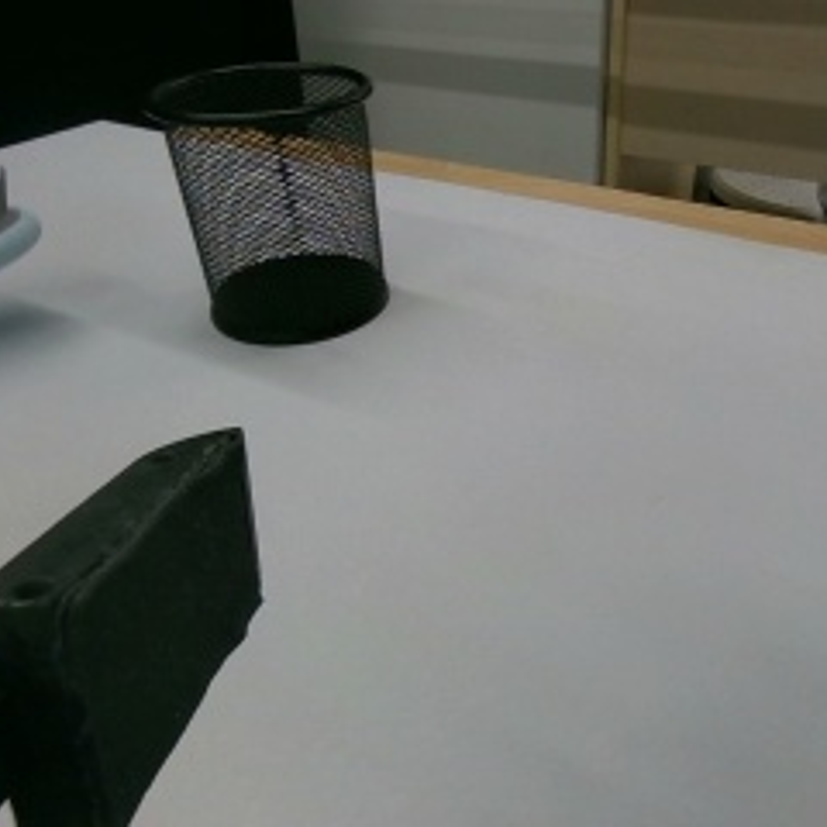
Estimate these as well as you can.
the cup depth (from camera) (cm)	27.0
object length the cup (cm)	12.5
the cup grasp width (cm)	7.6
